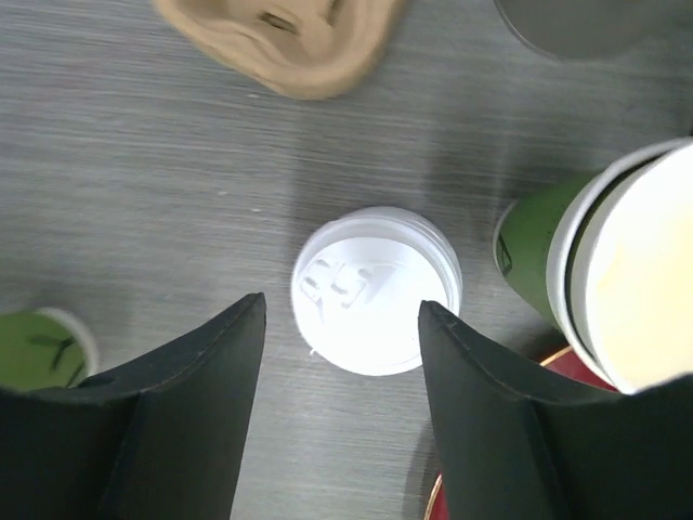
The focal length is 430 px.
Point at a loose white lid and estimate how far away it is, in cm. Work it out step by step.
Location: (376, 286)
Endpoints: (290, 291), (462, 291)
Size in pixels = 462 - 290 = 172 px
Actual size ≈ 9.1 cm
Depth = focal length × actual size / size in pixels = 430 × 9.1 / 172 = 22.8 cm
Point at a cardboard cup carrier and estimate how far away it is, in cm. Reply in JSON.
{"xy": [286, 38], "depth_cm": 20.0}
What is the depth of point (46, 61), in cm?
23.9
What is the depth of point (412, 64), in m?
0.237
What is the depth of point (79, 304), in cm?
25.7
